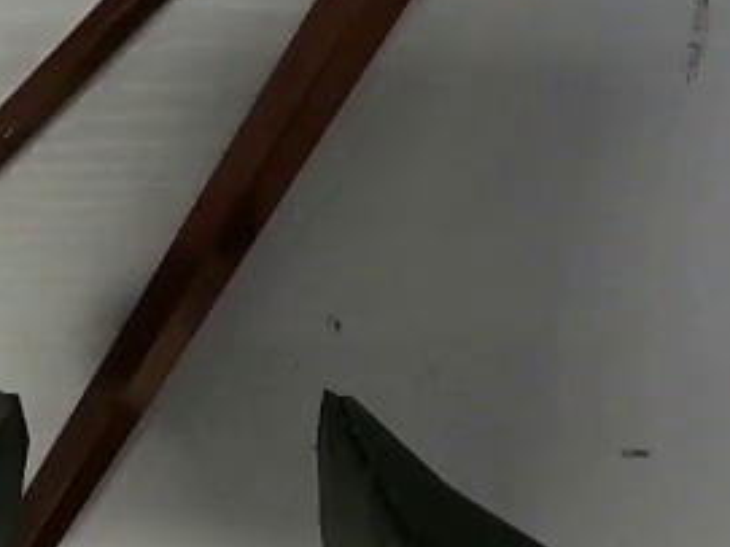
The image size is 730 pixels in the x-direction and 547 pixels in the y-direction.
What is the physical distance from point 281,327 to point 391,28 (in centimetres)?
4.9

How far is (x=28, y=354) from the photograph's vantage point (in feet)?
0.551

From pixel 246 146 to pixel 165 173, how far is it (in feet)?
0.048

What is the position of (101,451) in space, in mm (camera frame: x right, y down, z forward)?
(-44, 30, 171)

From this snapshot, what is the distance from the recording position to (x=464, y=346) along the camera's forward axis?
0.164 metres

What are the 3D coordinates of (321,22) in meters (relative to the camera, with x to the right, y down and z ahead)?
(-0.006, -0.032, 0.135)

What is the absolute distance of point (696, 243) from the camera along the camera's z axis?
153 millimetres

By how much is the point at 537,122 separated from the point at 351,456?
0.054m

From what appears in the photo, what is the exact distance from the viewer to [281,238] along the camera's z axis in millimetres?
156

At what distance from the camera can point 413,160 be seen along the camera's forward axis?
0.487 ft

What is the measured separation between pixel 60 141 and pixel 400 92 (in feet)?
0.160

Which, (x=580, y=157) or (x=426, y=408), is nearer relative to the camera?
(x=580, y=157)

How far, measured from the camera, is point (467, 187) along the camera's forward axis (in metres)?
0.150

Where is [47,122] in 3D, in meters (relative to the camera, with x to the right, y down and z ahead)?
(-0.046, -0.022, 0.147)

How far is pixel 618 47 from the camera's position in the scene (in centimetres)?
14.0

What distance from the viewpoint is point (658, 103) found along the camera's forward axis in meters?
0.144

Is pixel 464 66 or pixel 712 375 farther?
pixel 712 375

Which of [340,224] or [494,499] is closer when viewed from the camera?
[340,224]

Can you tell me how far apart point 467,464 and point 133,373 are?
0.056m

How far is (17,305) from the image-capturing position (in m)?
0.163
